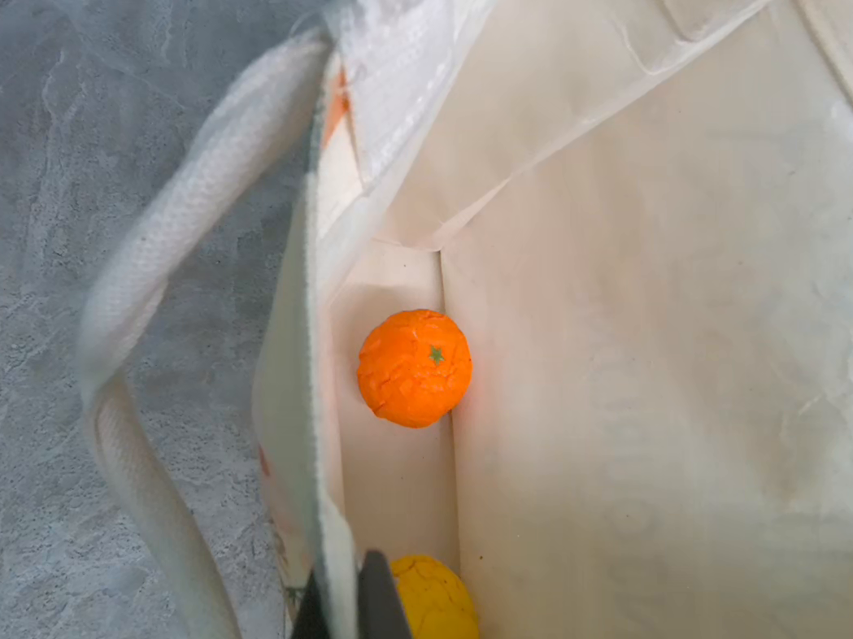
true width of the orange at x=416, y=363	0.071 metres.
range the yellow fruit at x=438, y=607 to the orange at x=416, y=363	0.119 metres.
